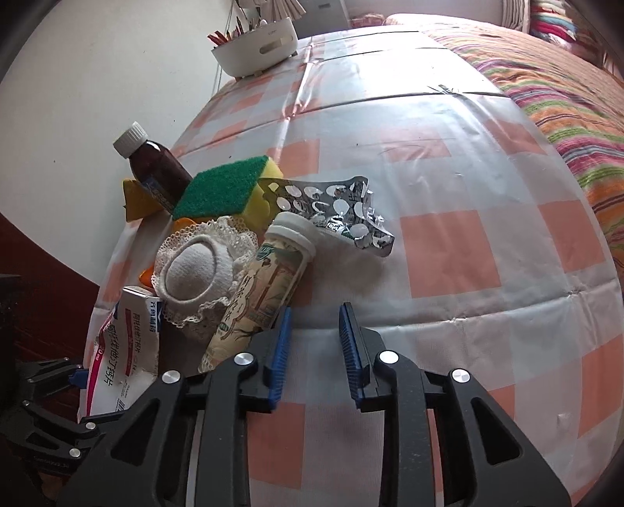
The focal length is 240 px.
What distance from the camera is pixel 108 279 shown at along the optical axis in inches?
9.19

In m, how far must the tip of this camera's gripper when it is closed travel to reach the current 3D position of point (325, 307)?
0.010

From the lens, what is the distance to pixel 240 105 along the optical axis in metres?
0.356

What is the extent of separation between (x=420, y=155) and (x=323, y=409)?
191mm

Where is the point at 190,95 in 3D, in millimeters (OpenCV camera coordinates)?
(-440, -570, 629)

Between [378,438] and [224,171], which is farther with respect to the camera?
[224,171]

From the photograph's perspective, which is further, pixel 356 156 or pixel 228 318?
pixel 356 156

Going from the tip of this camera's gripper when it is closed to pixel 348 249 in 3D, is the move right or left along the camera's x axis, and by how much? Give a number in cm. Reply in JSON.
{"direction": "right", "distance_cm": 2.1}

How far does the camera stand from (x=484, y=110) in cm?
17.6

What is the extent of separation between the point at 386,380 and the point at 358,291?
67mm

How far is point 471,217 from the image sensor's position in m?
0.131

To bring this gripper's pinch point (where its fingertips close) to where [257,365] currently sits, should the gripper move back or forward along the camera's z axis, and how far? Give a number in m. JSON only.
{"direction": "back", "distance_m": 0.052}

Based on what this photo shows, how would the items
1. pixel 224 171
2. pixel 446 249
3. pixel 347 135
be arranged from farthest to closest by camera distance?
pixel 347 135, pixel 224 171, pixel 446 249

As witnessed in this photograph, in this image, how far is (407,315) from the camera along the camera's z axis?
0.118 meters

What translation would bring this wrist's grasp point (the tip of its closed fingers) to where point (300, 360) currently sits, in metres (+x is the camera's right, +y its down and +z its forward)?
(-0.008, 0.021, -0.006)

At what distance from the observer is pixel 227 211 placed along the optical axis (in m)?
0.156

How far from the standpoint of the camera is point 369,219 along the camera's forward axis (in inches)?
5.10

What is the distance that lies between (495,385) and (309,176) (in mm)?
197

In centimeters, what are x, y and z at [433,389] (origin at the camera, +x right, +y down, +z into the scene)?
(4.0, 4.5, 6.4)

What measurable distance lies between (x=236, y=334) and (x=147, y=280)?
9.6cm

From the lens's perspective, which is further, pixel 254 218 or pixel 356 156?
pixel 356 156

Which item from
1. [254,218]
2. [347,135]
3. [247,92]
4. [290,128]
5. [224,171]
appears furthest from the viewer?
[247,92]

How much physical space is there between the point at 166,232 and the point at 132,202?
0.067 meters

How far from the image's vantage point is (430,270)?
12.5 cm

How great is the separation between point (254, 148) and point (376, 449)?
0.287 meters

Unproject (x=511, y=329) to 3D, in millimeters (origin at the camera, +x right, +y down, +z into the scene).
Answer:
(107, 40, 92)

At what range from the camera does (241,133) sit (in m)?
0.282
